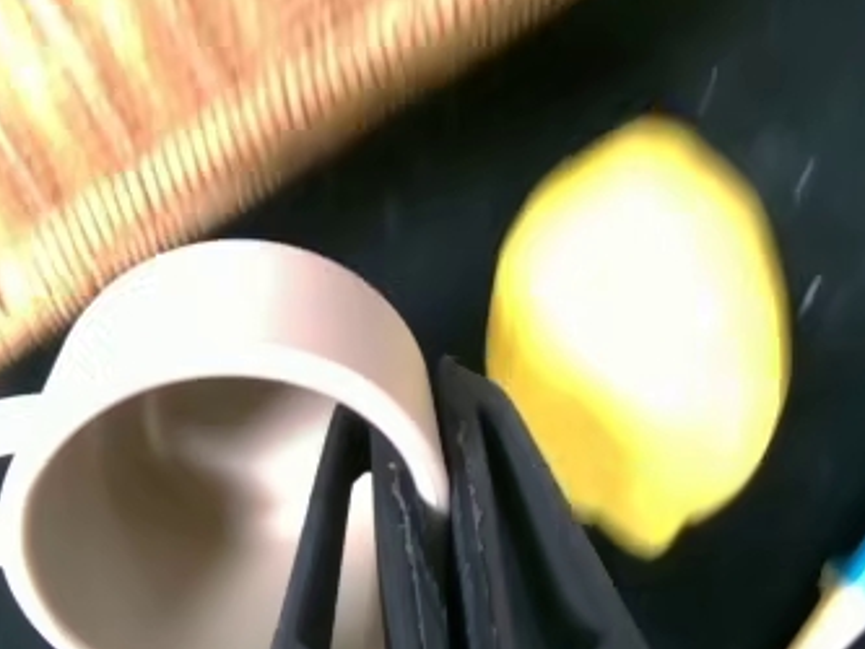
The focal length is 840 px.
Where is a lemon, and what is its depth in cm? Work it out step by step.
Location: (637, 336)
Opposite edges: (553, 175), (746, 480)
Span in the image = sqrt((746 - 553)^2 + (480 - 175)^2) = 361 px
Physical span ≈ 7.6 cm
Depth = focal length * physical span / span in the image = 840 * 7.6 / 361 = 17.7 cm
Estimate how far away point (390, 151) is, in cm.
21.3
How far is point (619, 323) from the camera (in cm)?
16.7
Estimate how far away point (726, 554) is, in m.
0.23
